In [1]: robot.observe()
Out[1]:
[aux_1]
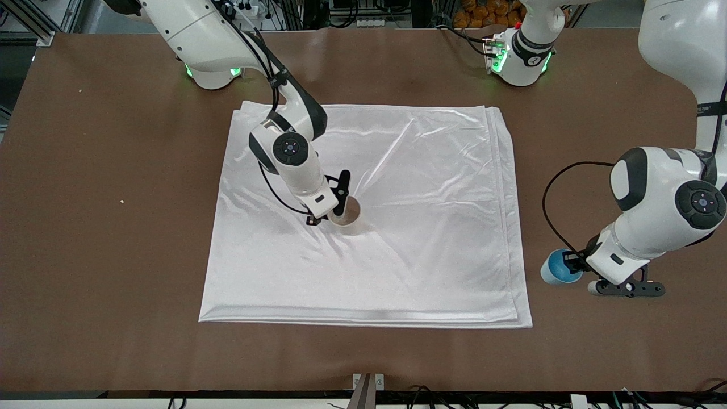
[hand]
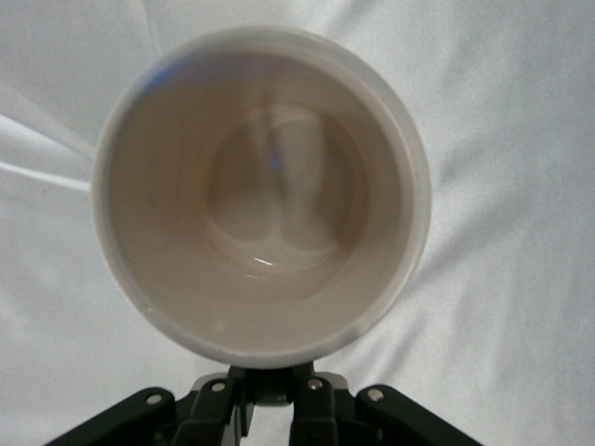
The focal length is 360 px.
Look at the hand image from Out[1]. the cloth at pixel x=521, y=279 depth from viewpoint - 21.3 centimeters
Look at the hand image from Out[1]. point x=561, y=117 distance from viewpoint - 20.6 centimeters
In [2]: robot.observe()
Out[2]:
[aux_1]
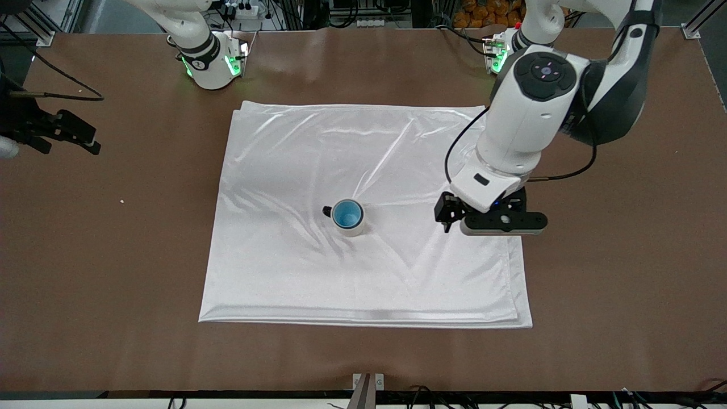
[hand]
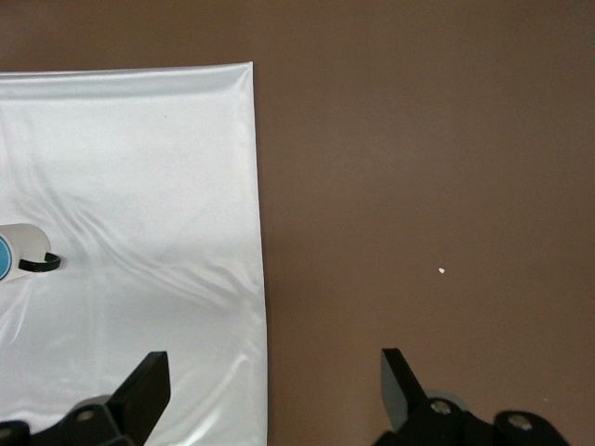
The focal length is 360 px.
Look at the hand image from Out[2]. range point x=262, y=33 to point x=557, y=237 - 59.0 centimeters
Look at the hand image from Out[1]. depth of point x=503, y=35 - 20.1 centimeters
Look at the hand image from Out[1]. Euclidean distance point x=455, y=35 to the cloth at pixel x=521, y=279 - 14.6 centimeters
